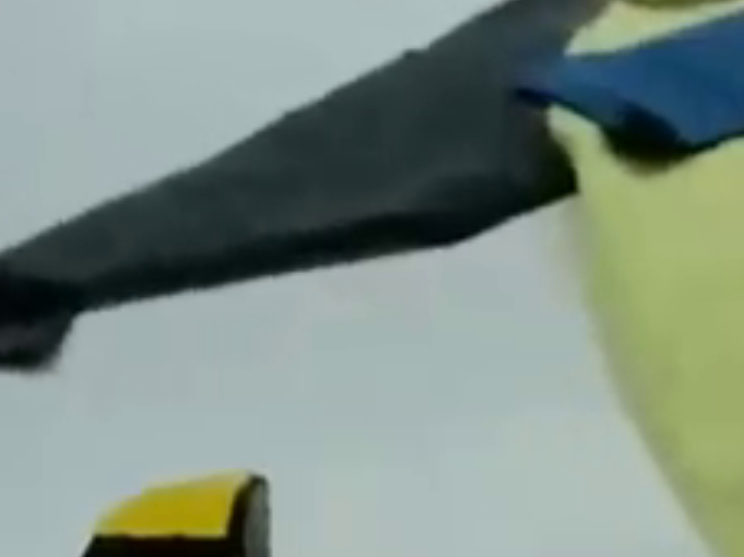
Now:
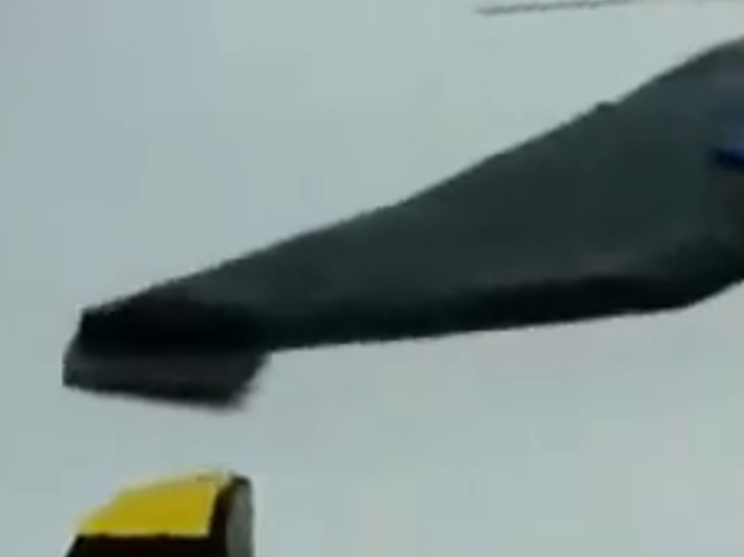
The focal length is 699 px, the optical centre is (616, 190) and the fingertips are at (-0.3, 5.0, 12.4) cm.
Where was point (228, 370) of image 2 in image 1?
[43, 334]
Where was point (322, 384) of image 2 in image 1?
[123, 341]
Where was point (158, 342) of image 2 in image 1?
out of view
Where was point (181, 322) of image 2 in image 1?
[4, 293]
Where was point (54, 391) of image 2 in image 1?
out of view
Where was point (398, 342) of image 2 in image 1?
[192, 294]
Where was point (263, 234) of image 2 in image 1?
[82, 203]
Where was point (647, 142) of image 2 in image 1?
[450, 84]
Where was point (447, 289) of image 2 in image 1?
[236, 240]
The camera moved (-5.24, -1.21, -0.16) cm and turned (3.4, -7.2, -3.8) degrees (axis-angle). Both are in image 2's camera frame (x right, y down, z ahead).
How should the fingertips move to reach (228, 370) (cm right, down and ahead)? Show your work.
In image 1: (43, 334)
Lens distortion: too large to triangulate
Estimated depth ≈ 21.3 cm
Right of the camera ≈ -13.7 cm
Down from the camera ≈ 6.3 cm
Offset = (right, down, depth) − fingertips = (-13.7, 6.3, 21.3) − (-0.3, 5.0, 12.4) = (-13.4, 1.3, 8.9) cm
Would the fingertips close on that exact spot? no
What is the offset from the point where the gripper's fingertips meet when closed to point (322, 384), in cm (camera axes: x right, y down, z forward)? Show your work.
In image 1: (123, 341)
Lens distortion: too large to triangulate
Estimated depth ≈ 21.8 cm
Right of the camera ≈ -10.1 cm
Down from the camera ≈ 6.7 cm
Offset = (right, down, depth) − fingertips = (-10.1, 6.7, 21.8) − (-0.3, 5.0, 12.4) = (-9.8, 1.7, 9.4) cm
Would the fingertips close on that exact spot? no
